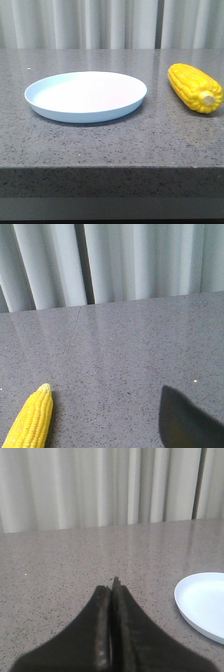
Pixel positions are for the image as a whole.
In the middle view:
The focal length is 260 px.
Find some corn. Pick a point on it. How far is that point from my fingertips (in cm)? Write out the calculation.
Where the fingertips would meet: at (81, 416), depth: about 11.7 cm
Corn: at (27, 437), depth: about 32.4 cm
Forward = object depth - fingertip depth = 32.4 - 11.7 = 20.7 cm
Right of the fingertips: about -6.2 cm
Down from the fingertips: about 8.3 cm
Total distance = sqrt(forward^2 + right^2 + down^2) = sqrt(20.7^2 + (-6.2)^2 + 8.3^2) = 23.1 cm
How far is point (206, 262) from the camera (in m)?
0.67
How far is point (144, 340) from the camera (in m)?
0.54
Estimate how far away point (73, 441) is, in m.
0.36
